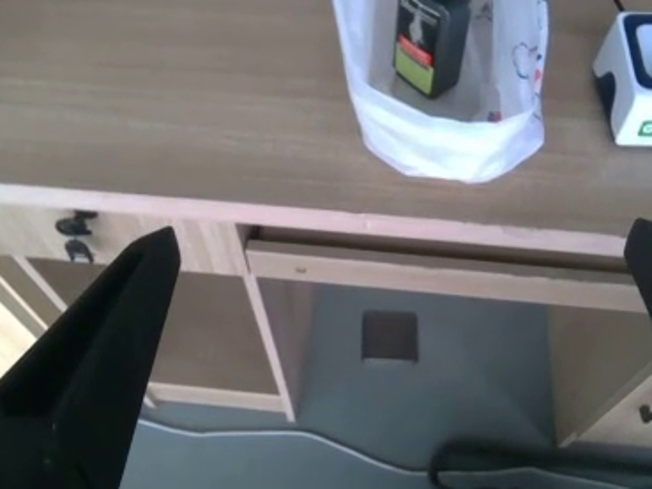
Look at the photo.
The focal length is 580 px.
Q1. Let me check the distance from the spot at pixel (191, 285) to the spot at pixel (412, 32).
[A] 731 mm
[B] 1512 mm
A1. A

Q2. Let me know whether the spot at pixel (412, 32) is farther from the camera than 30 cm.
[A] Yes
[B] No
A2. A

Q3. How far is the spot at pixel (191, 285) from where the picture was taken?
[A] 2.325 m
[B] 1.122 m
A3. B

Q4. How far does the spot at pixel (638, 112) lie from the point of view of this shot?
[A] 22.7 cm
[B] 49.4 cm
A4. B

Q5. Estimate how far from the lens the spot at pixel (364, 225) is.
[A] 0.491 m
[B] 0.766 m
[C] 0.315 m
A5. A

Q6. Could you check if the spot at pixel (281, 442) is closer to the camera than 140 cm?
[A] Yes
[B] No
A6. A

